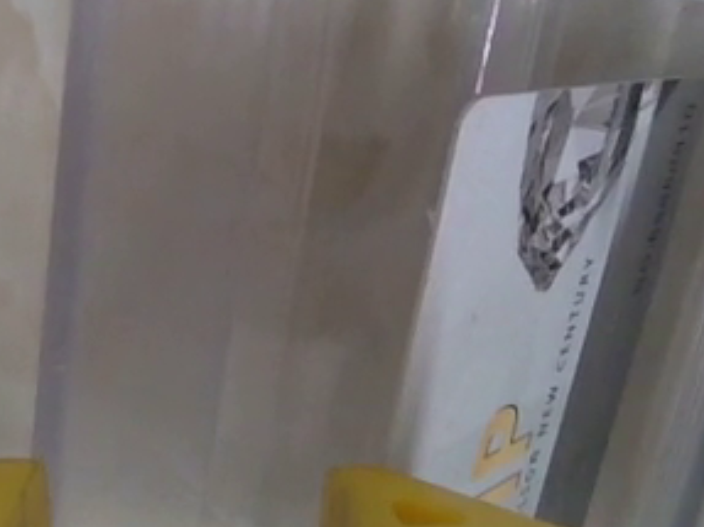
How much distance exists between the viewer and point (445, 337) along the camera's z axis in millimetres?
99

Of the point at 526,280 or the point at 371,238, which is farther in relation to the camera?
the point at 371,238

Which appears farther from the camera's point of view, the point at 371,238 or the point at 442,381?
the point at 371,238

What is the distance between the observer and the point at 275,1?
0.137 m

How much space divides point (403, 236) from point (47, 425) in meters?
0.067

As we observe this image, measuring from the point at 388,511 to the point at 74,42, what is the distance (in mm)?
87

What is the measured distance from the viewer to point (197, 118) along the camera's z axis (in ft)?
0.466

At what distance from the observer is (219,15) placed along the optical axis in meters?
0.137

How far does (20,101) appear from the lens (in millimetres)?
141

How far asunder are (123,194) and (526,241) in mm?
67

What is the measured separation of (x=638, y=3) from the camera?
13.7cm

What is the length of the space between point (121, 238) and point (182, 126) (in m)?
0.021

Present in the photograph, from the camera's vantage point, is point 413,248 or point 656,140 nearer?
point 656,140

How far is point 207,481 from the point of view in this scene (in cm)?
16.7

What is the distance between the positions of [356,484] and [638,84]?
0.055 metres

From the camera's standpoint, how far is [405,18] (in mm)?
139

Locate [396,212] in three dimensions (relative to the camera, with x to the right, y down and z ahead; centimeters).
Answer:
(0.6, -0.8, 15.0)

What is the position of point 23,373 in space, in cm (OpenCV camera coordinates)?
(-5.5, 1.9, 15.9)

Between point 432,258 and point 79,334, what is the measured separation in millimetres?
81

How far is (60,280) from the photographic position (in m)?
0.150

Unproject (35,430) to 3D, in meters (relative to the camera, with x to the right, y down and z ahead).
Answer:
(-0.053, 0.028, 0.161)
